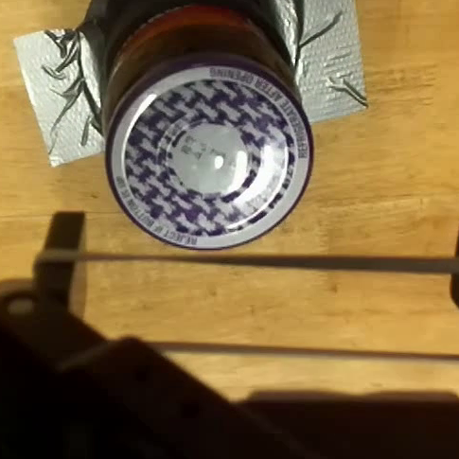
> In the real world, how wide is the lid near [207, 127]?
The lid near [207, 127] has a width of 6.4 cm.
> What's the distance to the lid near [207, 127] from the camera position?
The lid near [207, 127] is at a depth of 21.2 cm.
